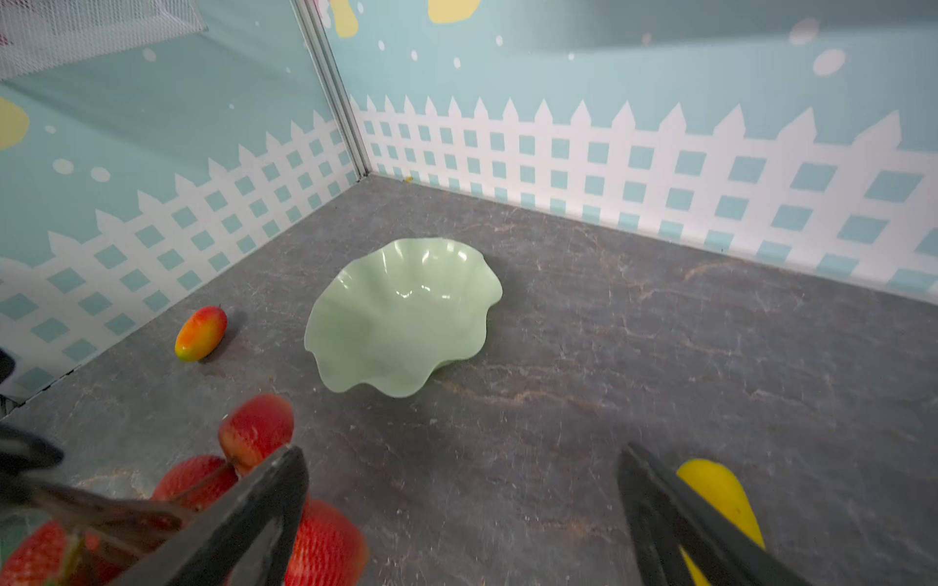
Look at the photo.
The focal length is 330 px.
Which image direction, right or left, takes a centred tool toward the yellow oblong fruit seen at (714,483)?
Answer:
right
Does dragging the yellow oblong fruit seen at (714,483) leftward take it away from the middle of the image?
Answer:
no
